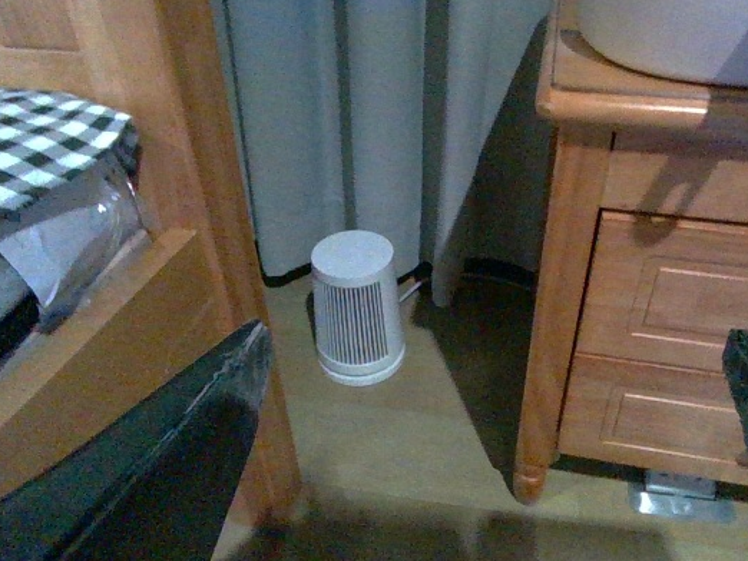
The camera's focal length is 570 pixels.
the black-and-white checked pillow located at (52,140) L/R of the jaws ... left
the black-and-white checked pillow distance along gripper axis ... 22.6 cm
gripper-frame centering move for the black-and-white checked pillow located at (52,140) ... 23.1 cm left and 5.0 cm down
